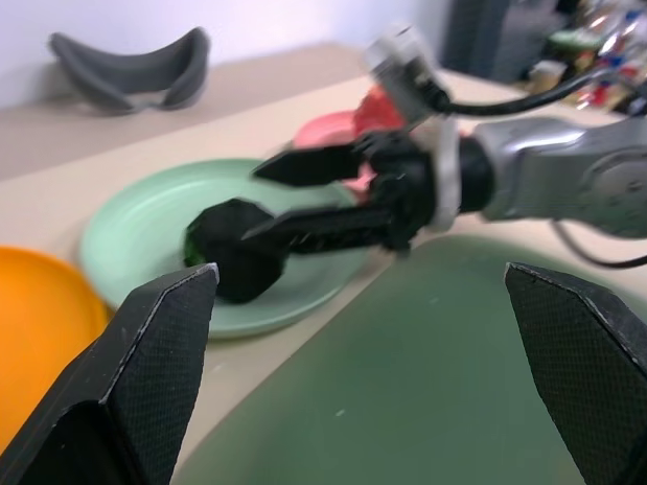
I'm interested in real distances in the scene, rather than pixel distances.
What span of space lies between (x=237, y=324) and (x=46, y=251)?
0.511 feet

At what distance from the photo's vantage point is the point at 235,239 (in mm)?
231

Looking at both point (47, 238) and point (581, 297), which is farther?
point (47, 238)

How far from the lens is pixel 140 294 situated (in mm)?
77

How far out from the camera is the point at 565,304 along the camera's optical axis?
76mm

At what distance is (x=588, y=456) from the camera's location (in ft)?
0.230

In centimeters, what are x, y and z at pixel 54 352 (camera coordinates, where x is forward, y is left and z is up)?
(21.4, 14.1, -5.8)

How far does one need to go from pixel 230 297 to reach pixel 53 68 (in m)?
0.431

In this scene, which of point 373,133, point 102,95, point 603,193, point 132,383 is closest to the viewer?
point 132,383

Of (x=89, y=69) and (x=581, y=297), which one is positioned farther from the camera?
(x=89, y=69)

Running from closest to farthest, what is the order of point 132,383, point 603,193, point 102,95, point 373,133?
point 132,383
point 603,193
point 373,133
point 102,95

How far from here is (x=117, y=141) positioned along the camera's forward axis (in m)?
0.429

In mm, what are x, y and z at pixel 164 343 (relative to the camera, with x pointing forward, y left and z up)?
(72, 28, -18)

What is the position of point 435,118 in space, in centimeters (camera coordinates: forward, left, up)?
(22.3, -6.1, 6.7)

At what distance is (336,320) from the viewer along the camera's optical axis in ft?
0.825

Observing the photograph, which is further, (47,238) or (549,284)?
(47,238)

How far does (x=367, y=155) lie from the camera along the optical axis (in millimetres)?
247

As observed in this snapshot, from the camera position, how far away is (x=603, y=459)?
6.6 cm

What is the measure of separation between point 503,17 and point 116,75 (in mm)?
846

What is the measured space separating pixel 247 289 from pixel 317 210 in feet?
0.225

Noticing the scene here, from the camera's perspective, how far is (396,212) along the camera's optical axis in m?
0.219

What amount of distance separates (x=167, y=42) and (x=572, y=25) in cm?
116.4
